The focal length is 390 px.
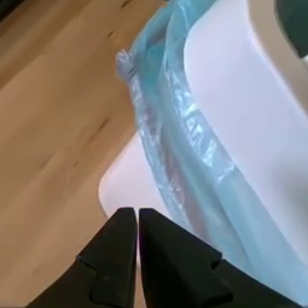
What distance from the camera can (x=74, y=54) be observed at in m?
0.436

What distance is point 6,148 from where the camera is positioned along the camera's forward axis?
383mm

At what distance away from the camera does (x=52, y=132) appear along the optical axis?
1.325 ft

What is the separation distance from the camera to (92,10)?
1.505ft

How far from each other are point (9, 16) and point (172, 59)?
0.336m

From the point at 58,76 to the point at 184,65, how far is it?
0.982 feet

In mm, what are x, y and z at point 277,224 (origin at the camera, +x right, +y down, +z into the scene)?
(42, 24, 142)

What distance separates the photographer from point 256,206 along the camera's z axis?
147 millimetres

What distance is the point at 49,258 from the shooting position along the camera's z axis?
0.370 metres

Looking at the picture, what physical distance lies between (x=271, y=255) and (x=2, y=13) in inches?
15.30

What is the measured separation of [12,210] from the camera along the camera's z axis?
0.369 meters

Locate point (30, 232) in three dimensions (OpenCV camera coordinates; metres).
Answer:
(-0.121, 0.077, 0.370)

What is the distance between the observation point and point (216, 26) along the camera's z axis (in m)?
0.135

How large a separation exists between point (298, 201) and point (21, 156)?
12.33 inches

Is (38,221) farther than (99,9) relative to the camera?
No

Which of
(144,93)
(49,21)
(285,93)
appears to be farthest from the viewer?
(49,21)

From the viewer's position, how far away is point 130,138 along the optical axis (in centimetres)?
43.2

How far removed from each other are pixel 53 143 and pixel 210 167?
0.915 ft

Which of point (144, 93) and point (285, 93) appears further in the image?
point (144, 93)

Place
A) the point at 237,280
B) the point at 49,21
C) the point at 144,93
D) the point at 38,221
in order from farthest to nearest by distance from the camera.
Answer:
the point at 49,21 > the point at 38,221 > the point at 144,93 > the point at 237,280

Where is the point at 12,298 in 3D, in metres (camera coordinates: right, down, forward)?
(-0.131, 0.135, 0.348)

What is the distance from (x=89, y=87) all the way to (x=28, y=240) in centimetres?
17.9

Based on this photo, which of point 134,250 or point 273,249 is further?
point 273,249
